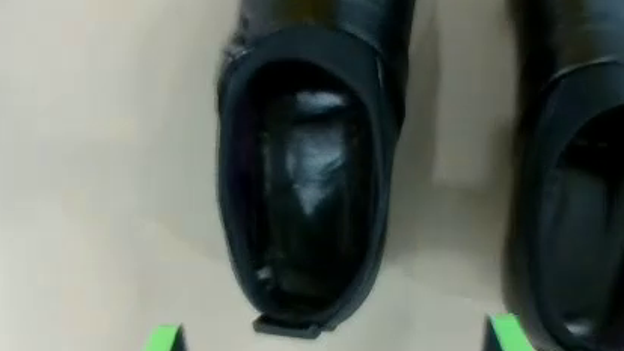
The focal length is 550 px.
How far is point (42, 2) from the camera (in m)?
0.300
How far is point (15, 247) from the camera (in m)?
0.330
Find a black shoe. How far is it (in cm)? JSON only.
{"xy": [315, 59], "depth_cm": 18.8}
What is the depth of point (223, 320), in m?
0.314
